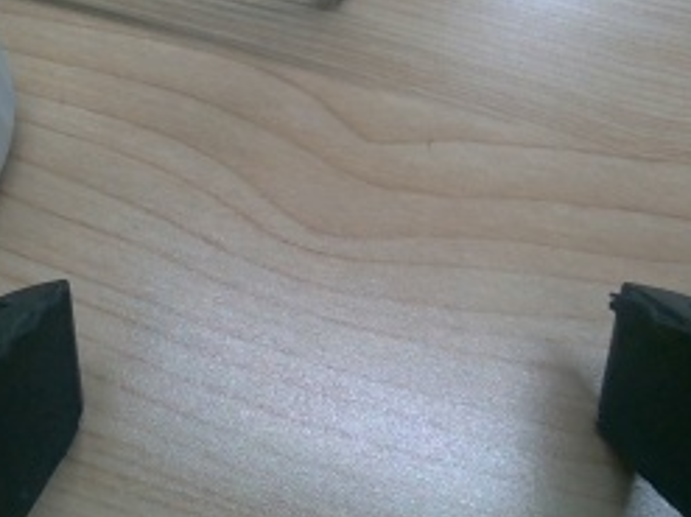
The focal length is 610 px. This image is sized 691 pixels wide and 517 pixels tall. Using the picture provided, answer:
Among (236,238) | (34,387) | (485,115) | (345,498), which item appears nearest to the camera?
(34,387)

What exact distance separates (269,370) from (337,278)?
2.1 cm

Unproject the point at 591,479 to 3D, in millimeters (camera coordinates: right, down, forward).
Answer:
(39, 35, 99)

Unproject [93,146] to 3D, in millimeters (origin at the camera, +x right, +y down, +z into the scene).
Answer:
(-52, -23, 123)

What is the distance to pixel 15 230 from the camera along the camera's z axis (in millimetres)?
112

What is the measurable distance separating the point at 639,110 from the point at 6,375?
0.440ft

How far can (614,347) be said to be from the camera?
9.0 cm

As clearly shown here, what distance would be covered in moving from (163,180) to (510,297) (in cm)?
7.0

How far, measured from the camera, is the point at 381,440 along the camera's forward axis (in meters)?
0.099

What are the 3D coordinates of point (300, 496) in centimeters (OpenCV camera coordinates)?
(-0.7, 3.7, 9.3)

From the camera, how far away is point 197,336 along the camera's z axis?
0.104 m

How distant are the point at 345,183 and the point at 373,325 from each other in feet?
0.103

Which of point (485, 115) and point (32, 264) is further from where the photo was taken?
point (485, 115)

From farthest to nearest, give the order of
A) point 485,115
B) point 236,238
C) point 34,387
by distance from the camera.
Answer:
point 485,115 > point 236,238 > point 34,387

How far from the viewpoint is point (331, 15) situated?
0.147 metres

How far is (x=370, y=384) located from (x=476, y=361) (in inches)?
0.75

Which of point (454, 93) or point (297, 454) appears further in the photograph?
point (454, 93)

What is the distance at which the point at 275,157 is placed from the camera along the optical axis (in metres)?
0.125

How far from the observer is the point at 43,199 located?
11.5cm

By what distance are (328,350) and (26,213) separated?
6.5cm

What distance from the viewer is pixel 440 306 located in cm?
11.2

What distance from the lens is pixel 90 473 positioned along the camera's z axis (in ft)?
0.299

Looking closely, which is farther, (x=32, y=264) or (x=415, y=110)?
(x=415, y=110)
